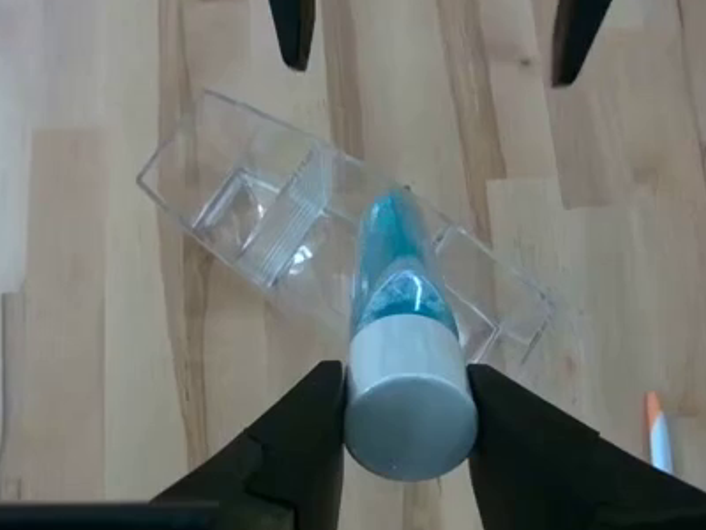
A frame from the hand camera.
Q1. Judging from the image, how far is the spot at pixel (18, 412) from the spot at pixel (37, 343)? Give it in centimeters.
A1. 3.7 cm

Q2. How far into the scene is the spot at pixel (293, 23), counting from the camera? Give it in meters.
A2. 0.131 m

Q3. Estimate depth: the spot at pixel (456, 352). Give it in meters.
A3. 0.100 m

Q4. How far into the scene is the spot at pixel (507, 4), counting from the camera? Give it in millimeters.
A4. 361 mm

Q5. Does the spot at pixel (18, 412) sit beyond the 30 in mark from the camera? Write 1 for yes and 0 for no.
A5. 0

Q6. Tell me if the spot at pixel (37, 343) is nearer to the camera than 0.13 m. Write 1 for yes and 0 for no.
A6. 0

